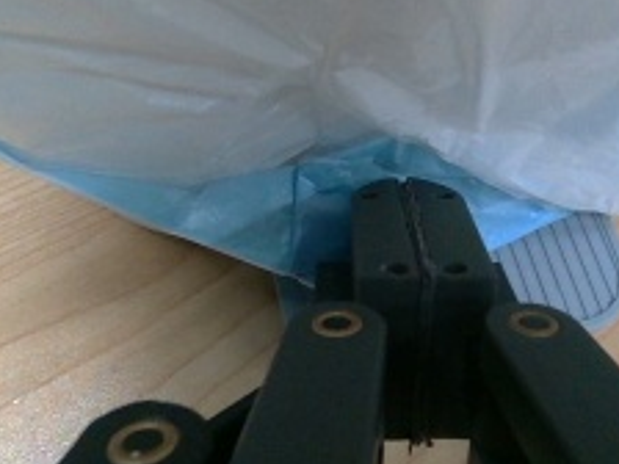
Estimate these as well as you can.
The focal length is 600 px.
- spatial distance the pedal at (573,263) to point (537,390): 7 cm.
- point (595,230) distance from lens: 13 cm.
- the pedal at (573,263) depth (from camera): 12 cm.
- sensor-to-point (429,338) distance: 8 cm.
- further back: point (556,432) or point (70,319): Point (70,319).
